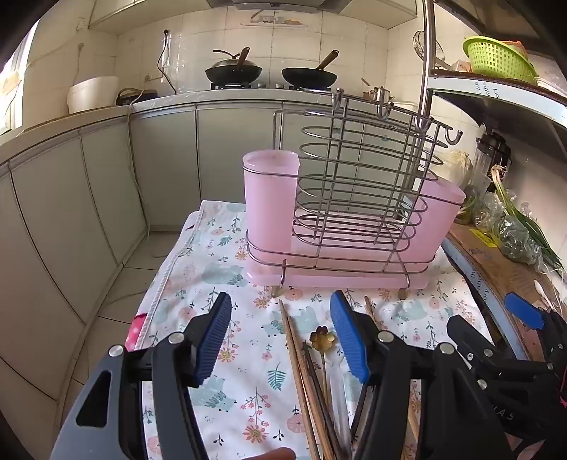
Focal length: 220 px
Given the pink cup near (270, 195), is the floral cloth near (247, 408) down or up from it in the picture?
Down.
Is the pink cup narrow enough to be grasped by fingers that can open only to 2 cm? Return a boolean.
False
